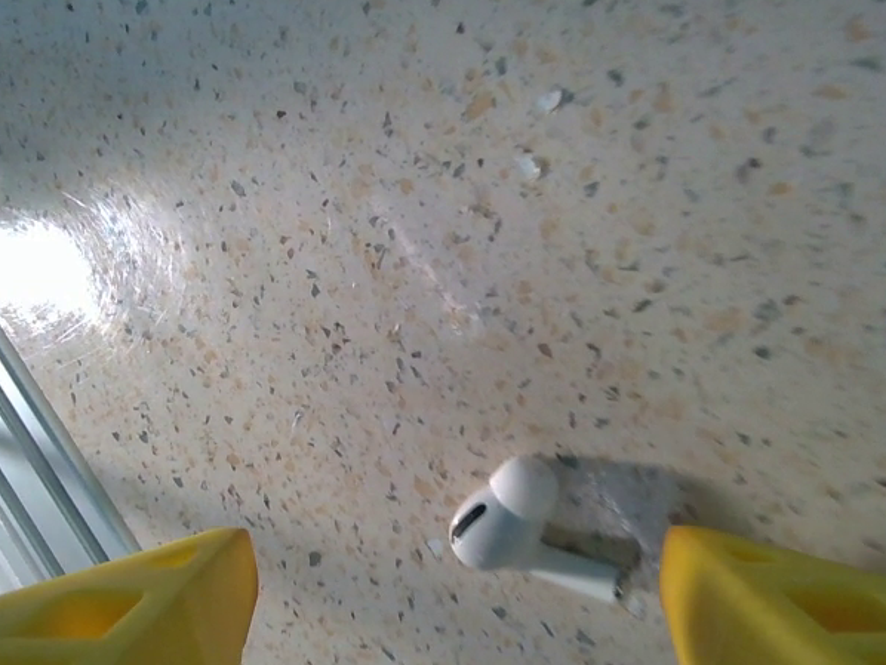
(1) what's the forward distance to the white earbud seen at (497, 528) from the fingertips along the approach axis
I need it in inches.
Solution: 0.4 in or so.
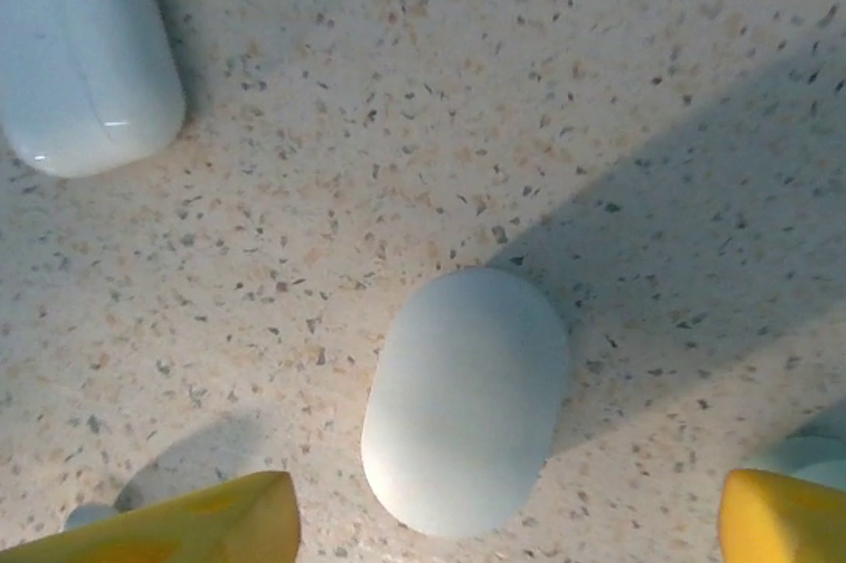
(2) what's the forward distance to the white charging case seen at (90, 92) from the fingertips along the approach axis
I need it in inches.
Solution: 3.0 in or so.
